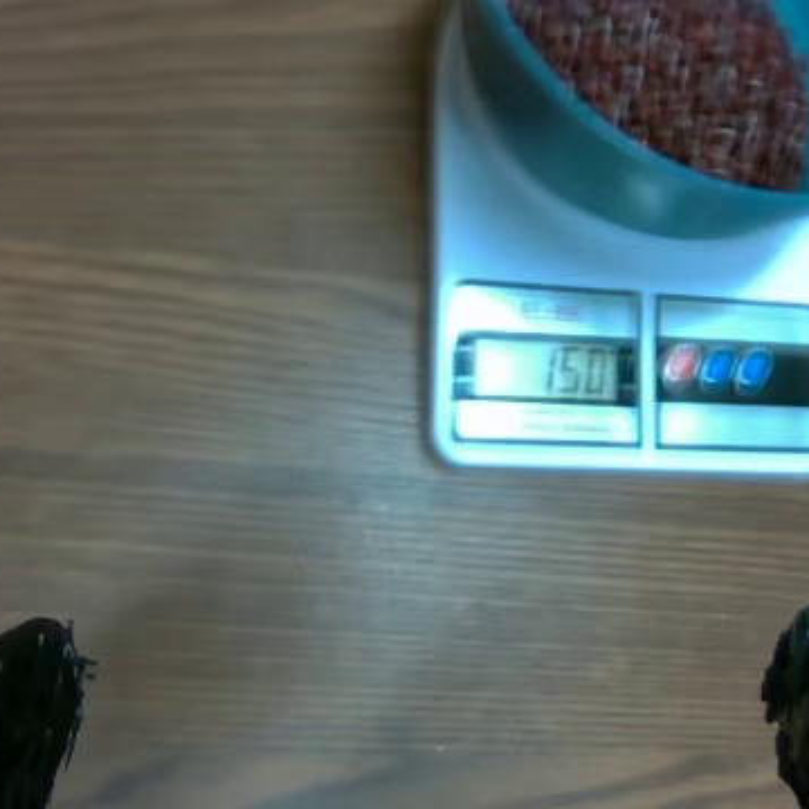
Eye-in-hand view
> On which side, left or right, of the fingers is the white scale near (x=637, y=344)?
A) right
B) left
A
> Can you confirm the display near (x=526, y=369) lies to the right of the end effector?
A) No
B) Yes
B
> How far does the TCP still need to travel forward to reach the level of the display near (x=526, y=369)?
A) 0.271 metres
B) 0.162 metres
B
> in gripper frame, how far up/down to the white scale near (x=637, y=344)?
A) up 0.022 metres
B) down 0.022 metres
B
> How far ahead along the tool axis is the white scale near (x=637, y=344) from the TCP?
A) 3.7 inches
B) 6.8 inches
B
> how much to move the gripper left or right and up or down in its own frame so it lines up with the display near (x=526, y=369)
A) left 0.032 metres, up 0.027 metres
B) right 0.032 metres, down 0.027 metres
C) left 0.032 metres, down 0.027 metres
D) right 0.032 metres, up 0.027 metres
B
